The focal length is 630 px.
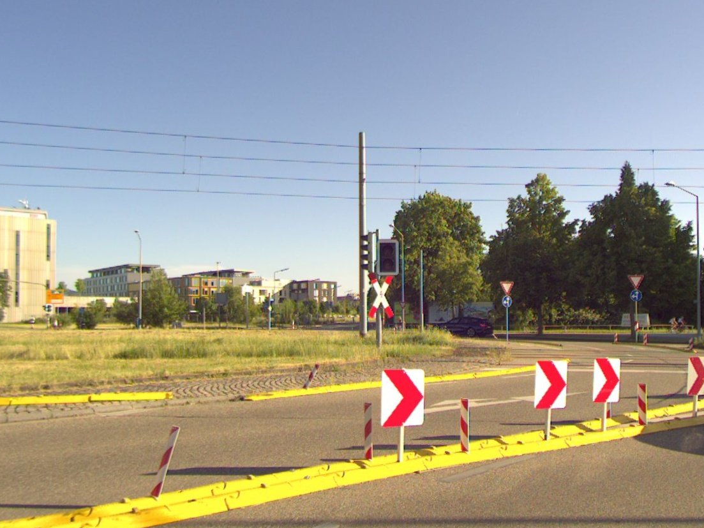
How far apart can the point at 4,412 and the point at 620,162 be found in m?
48.2

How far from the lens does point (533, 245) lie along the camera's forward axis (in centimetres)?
5166

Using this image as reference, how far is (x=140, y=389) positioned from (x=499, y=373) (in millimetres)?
7269

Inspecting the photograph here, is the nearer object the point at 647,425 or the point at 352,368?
the point at 647,425

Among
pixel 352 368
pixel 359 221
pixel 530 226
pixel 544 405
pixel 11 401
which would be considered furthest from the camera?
pixel 530 226

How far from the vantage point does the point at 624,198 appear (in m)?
45.2

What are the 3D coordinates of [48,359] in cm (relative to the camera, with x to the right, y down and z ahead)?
(-710, 215, 1492)

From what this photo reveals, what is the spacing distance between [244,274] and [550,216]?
84.1ft

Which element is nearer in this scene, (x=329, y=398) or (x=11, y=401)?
(x=11, y=401)

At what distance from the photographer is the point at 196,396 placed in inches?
375

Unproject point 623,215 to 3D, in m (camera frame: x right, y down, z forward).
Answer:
(20.18, -3.44, 46.07)

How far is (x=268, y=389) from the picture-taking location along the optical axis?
10150mm

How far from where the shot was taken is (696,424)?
7.96m

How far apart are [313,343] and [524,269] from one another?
35733 mm

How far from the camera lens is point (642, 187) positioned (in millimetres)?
46787

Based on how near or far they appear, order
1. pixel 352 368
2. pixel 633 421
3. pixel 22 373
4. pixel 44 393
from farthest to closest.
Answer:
pixel 352 368 → pixel 22 373 → pixel 44 393 → pixel 633 421

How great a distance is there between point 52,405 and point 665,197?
155ft

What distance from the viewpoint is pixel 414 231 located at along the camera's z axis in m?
74.3

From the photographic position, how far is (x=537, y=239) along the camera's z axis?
5176 cm

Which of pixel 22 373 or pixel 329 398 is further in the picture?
pixel 22 373

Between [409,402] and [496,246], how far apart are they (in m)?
46.6

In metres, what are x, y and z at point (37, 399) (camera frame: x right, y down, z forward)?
(-4.35, 1.82, 8.80)

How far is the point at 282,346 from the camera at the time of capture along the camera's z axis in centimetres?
1730
